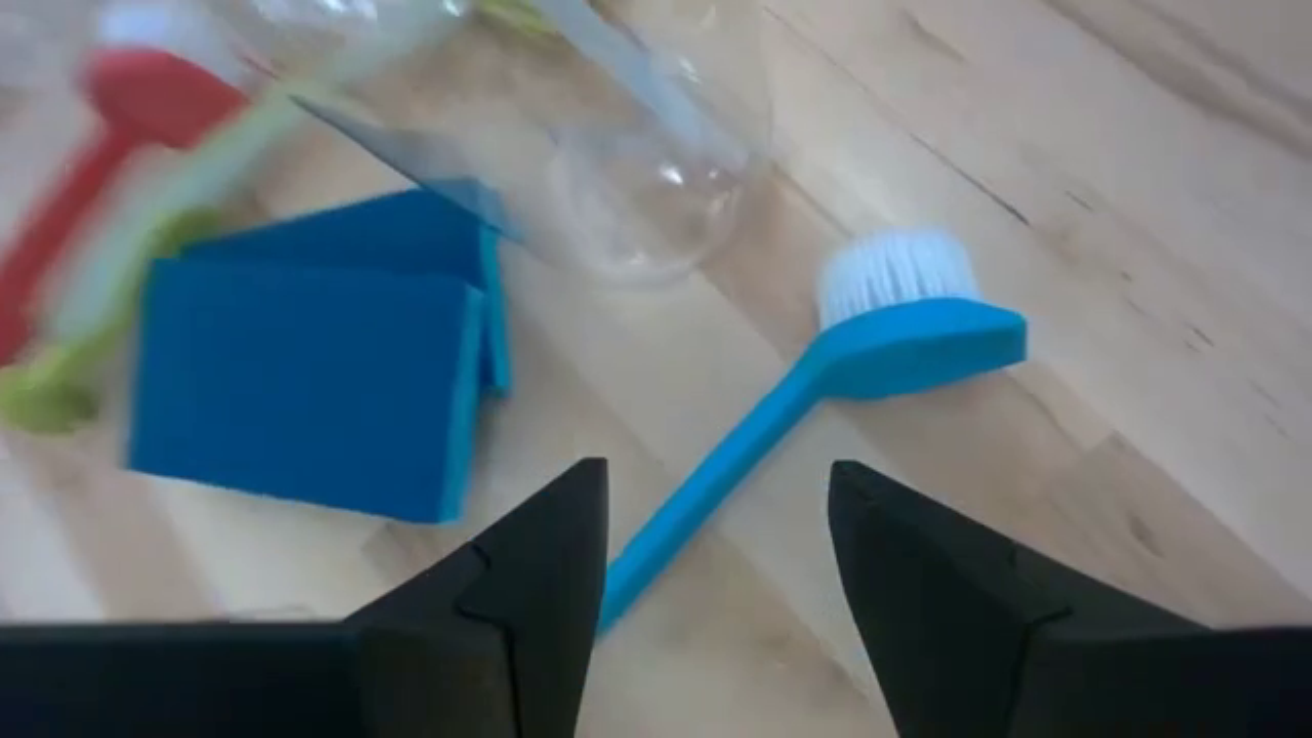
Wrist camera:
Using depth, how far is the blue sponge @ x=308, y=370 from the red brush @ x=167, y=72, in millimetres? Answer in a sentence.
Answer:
The estimated distance from the red brush @ x=167, y=72 to the blue sponge @ x=308, y=370 is 113 mm.
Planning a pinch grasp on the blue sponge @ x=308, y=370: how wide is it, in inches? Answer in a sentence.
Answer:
The blue sponge @ x=308, y=370 has a width of 2.5 in.
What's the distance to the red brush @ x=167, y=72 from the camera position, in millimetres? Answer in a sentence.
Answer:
In camera coordinates, the red brush @ x=167, y=72 has a depth of 208 mm.
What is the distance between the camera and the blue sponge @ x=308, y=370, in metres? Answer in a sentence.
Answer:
From the lens, the blue sponge @ x=308, y=370 is about 0.182 m away.
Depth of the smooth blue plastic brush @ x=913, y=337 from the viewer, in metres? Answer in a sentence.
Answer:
The smooth blue plastic brush @ x=913, y=337 sits 0.146 m from the camera.
